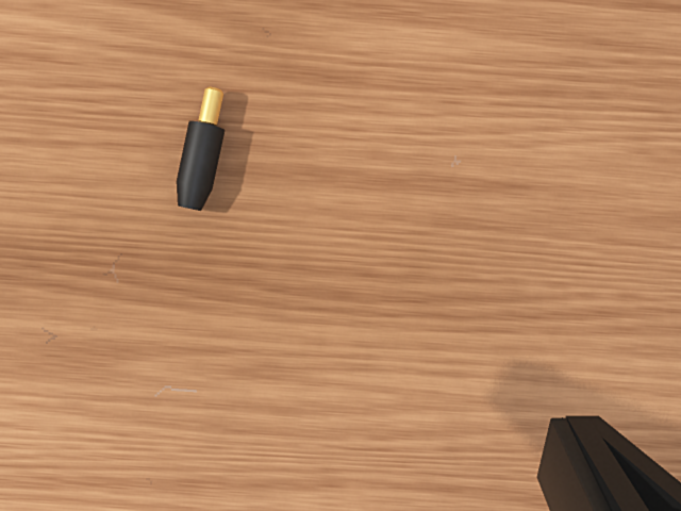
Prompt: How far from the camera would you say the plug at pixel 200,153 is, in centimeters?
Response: 18.4 cm.

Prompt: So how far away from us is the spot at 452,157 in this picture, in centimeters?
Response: 19.5 cm.

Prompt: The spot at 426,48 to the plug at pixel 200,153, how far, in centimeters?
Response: 7.4 cm.

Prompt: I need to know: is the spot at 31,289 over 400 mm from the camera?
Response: No.

